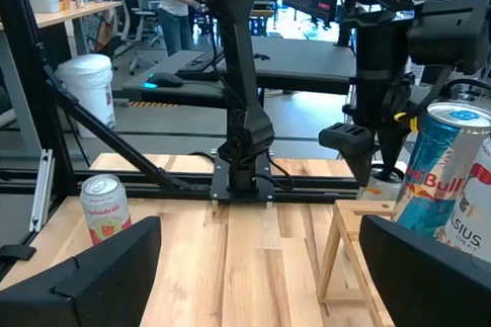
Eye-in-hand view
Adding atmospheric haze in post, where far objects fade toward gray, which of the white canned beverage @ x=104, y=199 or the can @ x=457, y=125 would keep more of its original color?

The can.

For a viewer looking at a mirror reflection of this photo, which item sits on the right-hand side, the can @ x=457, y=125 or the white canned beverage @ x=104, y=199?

The white canned beverage.

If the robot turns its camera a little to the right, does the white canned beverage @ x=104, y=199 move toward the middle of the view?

No.

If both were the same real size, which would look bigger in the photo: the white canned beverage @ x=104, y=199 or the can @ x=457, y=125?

The can.

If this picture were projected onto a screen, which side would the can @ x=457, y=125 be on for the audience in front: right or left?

Right.

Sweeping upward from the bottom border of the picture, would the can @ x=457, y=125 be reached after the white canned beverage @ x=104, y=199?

Yes.

